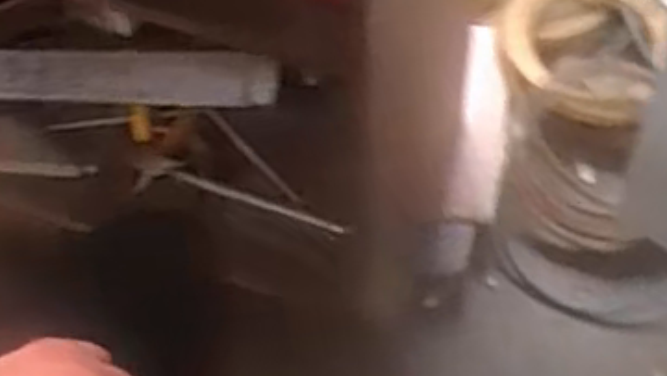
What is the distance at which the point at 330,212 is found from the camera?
139.6 cm

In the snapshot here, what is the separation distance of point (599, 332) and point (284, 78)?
498 mm

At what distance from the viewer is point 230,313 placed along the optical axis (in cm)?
140.9

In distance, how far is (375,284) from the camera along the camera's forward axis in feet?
4.566

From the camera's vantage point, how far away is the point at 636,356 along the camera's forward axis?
1339 mm

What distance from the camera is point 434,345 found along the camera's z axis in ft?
4.499

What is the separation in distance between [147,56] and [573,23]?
2.061ft

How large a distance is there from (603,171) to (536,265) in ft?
0.599

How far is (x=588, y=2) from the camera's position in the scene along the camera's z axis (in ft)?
5.275

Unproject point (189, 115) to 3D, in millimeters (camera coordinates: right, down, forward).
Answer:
(-186, -94, 1447)

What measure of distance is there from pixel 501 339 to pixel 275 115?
0.405 metres

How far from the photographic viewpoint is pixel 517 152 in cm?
148.5

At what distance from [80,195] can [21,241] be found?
0.100 m

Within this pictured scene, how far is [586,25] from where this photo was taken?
160.6 cm

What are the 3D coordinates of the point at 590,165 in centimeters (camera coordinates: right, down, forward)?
(34.4, -3.0, 150.2)

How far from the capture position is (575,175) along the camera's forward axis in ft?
4.885

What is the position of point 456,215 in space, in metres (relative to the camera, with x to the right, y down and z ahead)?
(0.156, 0.035, 1.419)

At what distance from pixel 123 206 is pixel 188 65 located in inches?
8.00
